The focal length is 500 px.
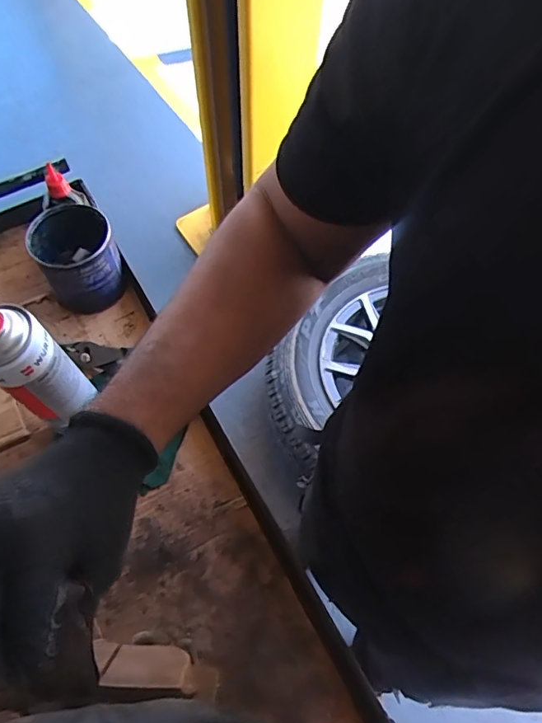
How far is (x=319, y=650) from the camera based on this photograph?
47.3 centimetres

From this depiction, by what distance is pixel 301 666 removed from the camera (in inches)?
18.39

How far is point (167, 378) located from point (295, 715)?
36.4 centimetres

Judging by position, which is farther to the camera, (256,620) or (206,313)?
(256,620)

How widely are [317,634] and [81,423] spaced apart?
33.9 centimetres

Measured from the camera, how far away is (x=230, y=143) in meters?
1.634

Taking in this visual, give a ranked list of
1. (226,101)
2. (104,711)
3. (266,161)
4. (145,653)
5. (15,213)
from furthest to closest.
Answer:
(226,101), (266,161), (15,213), (145,653), (104,711)

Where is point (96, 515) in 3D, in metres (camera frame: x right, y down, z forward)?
(-0.098, 0.087, 0.267)

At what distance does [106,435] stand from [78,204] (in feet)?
1.449

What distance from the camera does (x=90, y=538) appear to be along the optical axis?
0.261 m

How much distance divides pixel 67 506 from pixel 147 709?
4.26 inches

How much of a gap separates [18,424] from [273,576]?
350 mm

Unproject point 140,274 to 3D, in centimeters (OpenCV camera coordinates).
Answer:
(-49.5, -32.0, 187.2)

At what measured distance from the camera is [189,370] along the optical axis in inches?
13.17

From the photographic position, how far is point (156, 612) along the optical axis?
1.587 feet

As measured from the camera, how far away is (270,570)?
513mm

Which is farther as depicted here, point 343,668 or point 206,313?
point 343,668

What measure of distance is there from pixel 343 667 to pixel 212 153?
1.509 metres

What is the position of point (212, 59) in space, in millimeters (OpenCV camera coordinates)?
(-157, -776, 1364)

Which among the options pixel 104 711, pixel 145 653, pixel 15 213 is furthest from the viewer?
pixel 15 213

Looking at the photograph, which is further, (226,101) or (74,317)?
(226,101)

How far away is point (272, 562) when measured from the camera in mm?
517

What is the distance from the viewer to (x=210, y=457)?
57.3cm
